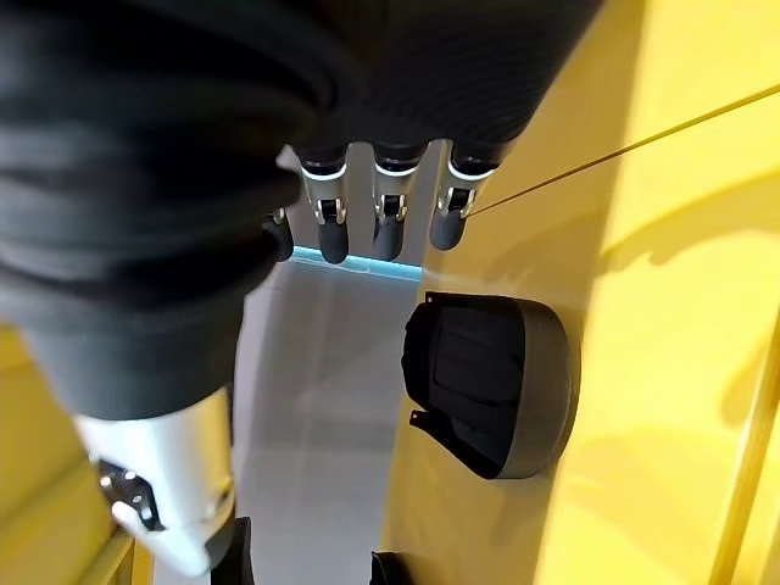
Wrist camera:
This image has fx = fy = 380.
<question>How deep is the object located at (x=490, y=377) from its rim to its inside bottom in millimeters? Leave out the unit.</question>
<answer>35</answer>
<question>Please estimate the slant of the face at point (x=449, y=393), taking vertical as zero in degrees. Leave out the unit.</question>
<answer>84</answer>
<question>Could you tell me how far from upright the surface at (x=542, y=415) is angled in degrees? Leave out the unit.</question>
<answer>2</answer>
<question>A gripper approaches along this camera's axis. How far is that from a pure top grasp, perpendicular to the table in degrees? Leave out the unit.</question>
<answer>74</answer>
